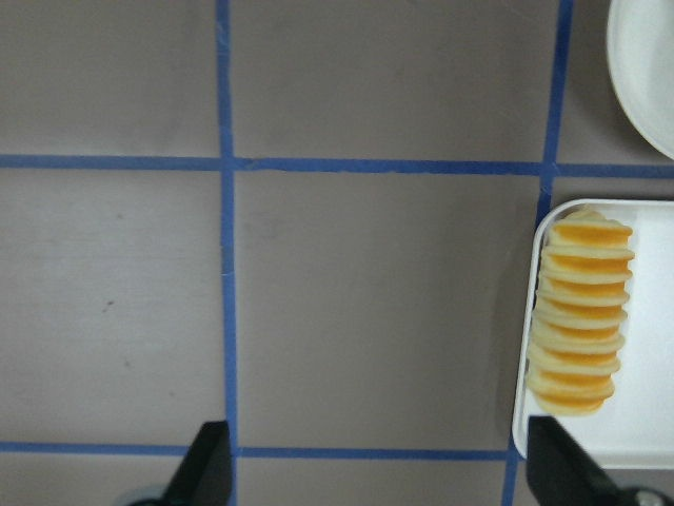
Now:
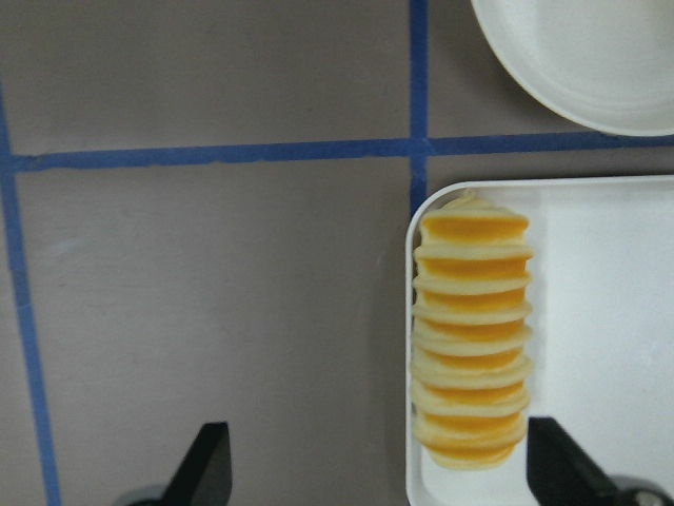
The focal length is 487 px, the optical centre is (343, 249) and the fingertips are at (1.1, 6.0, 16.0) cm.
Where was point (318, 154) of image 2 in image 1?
[471, 170]
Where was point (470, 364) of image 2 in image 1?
[583, 335]
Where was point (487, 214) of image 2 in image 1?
[606, 225]
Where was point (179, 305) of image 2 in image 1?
[350, 280]
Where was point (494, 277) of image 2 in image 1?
[609, 272]
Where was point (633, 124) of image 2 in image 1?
out of view
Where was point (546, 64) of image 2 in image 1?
[652, 114]
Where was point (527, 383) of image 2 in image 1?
[619, 353]
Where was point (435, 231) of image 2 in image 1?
[564, 235]
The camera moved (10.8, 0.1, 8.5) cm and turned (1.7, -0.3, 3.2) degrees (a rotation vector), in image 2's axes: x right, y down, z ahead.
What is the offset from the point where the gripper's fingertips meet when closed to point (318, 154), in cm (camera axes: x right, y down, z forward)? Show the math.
Match in image 1: (471, 170)
Lens distortion: small
With the camera's turn undone = (471, 170) rotated by (-1.7, 0.3, -3.2) degrees = (469, 178)
Shift in x = 469 - 318 = 151 px
Pixels from centre = 469 - 343 = 126 px
Depth = (focal length * move right - pixels from centre * move ahead) / shift = (487 * 10.8 - 126 * 8.5) / 151 = (5259.6 - 1071) / 151 = 4188.6 / 151 = 27.7 cm
Right of the camera = (x - centre x) * depth / focal length = (318 - 343) * 27.7 / 487 = -1.4 cm
Down from the camera = (y - centre y) * depth / focal length = (154 - 249) * 27.7 / 487 = -5.4 cm
From the fingertips = (right, down, depth) - fingertips = (-1.4, -5.4, 27.7) - (1.1, 6.0, 16.0) = (-2.5, -11.4, 11.7) cm
Between the fingers? no
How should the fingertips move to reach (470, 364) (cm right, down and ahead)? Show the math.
Match in image 1: (583, 335)
Lens distortion: small
With the camera's turn undone = (583, 335) rotated by (-1.7, 0.3, -3.2) degrees = (592, 336)
Shift in x = 592 - 470 = 122 px
Pixels from centre = 592 - 343 = 249 px
Depth = (focal length * move right - pixels from centre * move ahead) / shift = (487 * 10.8 - 249 * 8.5) / 122 = (5259.6 - 2116.5) / 122 = 3143.1 / 122 = 25.8 cm
Right of the camera = (x - centre x) * depth / focal length = (470 - 343) * 25.8 / 487 = 6.7 cm
Down from the camera = (y - centre y) * depth / focal length = (364 - 249) * 25.8 / 487 = 6.1 cm
From the fingertips = (right, down, depth) - fingertips = (6.7, 6.1, 25.8) - (1.1, 6.0, 16.0) = (5.6, 0.1, 9.8) cm
Between the fingers? no
